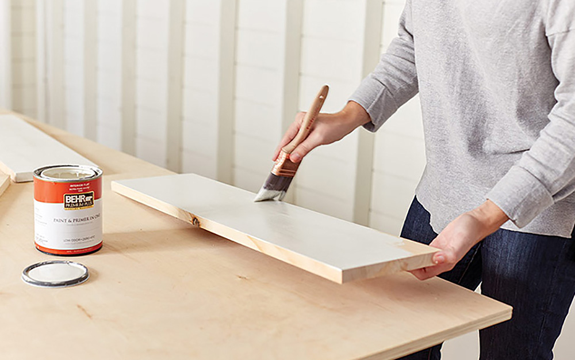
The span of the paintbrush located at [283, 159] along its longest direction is 0.7 feet.
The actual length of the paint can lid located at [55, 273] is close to 0.3 feet.
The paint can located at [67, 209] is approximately 0.3 feet in width.
